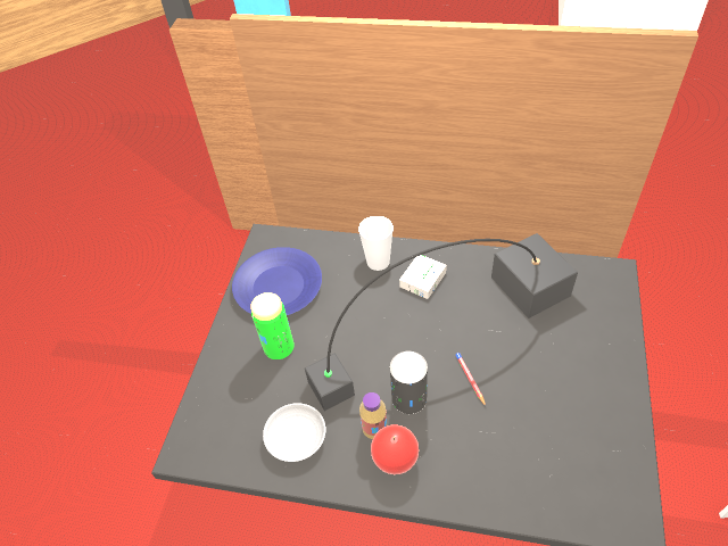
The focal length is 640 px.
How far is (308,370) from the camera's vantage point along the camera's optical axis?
3.938 ft

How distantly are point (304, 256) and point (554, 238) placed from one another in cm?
64.4

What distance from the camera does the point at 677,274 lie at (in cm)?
253.3

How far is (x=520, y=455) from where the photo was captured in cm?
112.6

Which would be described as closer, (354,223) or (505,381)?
(505,381)

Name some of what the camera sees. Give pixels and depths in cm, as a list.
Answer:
- plate (278,278): 141.8 cm
- box (422,276): 136.3 cm
- bottle (372,414): 110.2 cm
- bowl (294,432): 117.8 cm

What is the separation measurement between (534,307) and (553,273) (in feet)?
0.257

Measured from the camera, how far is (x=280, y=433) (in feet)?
3.865

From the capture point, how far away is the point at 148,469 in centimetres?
215.5

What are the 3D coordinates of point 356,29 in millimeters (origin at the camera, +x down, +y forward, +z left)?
(-486, 1271, 15)

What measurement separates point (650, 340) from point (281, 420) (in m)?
1.674

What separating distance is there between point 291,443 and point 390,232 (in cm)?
47.1

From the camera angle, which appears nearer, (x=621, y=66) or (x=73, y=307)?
(x=621, y=66)

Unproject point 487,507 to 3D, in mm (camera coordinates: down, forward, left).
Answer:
(395, 1072, -208)

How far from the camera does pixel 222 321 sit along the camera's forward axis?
53.41 inches

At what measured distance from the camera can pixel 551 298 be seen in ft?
4.255

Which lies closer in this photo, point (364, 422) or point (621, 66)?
point (364, 422)

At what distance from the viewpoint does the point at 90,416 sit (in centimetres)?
229.7
